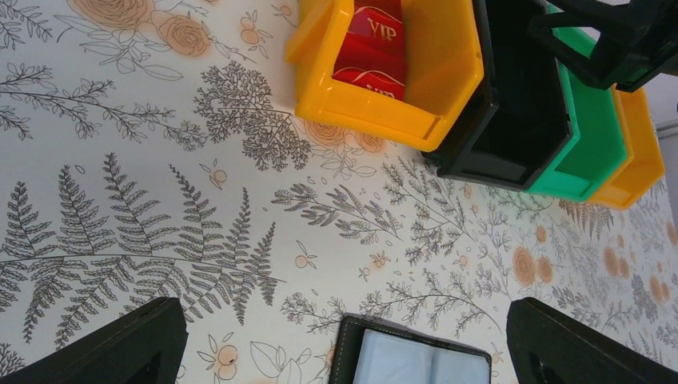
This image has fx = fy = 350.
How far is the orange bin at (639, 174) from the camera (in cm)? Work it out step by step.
True size ~ 13.7 cm
Edges: (620, 209), (648, 108)
Apparent size = sqrt((648 - 620)**2 + (209 - 108)**2) = 105 px
Depth = focal length * true size / apparent size = 350 * 13.7 / 105 = 45.7 cm
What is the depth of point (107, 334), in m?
0.069
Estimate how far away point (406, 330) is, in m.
0.256
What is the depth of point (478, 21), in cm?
25.7
